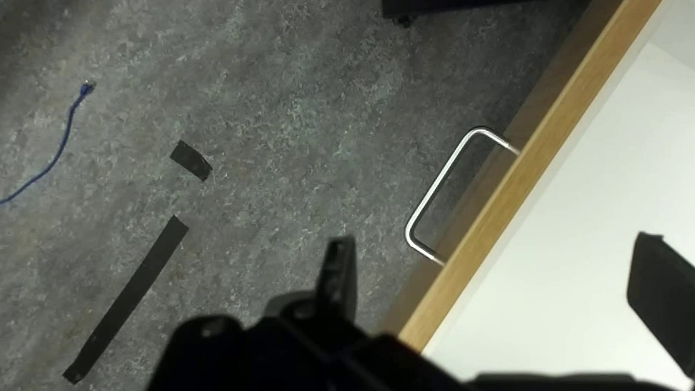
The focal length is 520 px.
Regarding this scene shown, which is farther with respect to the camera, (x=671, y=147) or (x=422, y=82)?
(x=422, y=82)

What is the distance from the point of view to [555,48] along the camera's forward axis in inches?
41.81

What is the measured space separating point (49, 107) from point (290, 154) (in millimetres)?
579

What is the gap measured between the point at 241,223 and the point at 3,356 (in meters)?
0.701

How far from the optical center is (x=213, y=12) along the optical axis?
118.2cm

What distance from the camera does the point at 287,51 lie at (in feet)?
3.814

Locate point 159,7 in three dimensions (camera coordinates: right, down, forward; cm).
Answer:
(-41.8, -42.0, 120.3)

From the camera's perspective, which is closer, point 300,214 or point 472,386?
point 472,386

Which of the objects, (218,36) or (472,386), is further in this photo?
(218,36)

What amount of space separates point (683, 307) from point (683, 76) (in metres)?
0.339

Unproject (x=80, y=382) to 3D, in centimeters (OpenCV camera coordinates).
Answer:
(-64.6, 45.4, 133.4)

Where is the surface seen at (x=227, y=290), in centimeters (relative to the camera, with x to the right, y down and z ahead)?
(-27.6, 21.9, 124.0)

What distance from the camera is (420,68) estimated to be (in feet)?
3.663

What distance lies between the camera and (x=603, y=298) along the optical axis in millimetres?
418

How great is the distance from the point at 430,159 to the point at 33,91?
932 mm

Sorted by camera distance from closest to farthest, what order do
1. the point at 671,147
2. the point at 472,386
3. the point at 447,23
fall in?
the point at 472,386, the point at 671,147, the point at 447,23

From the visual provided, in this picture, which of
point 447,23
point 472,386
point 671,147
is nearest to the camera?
point 472,386

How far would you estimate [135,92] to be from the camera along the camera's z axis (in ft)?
4.043

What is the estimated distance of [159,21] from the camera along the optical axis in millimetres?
1206

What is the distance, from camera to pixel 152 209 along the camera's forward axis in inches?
49.40

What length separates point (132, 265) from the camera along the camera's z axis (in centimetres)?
127.8

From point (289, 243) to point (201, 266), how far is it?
217 millimetres

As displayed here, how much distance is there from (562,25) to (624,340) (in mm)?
822
